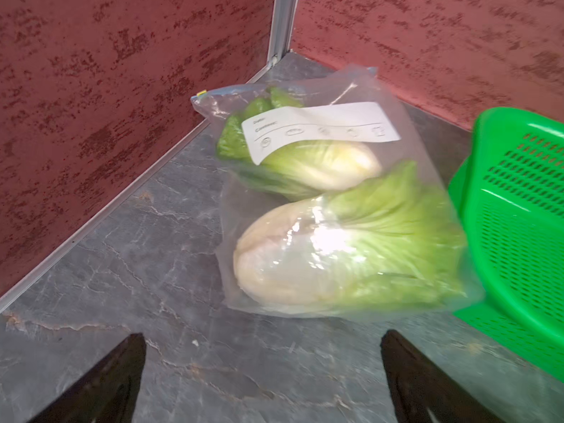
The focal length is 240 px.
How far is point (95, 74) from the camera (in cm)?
23.6
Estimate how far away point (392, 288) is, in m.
0.175
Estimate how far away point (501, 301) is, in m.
0.168
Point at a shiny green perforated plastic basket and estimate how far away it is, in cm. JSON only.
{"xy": [528, 188], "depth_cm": 31.9}
